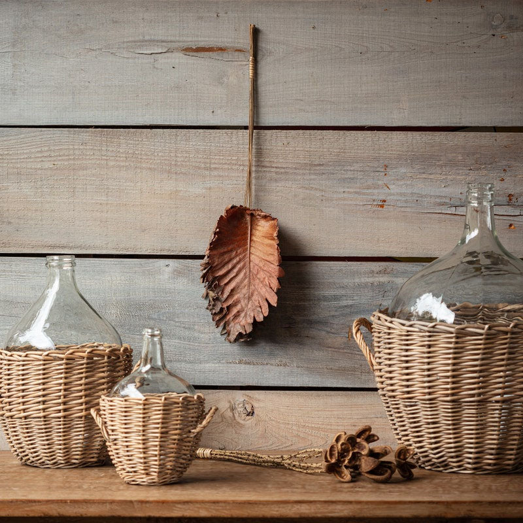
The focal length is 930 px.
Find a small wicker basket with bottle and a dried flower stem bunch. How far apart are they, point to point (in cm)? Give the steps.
Small wicker basket with bottle: pixel (152, 419), depth: about 149.9 cm
Dried flower stem bunch: pixel (333, 456), depth: about 156.8 cm
Offset in the image plane: about 30.7 cm
Depth offset = 156.8 - 149.9 = 6.9 cm
Total distance = sqrt(offset in the image plane^2 + depth offset^2) = sqrt(30.7^2 + 6.9^2) = 31.5 cm
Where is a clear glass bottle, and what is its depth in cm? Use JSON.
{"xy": [60, 314], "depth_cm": 166.6}
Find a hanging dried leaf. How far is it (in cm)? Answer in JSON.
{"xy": [242, 269], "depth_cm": 178.3}
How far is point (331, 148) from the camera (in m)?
1.835
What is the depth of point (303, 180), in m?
1.833
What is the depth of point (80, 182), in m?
1.839
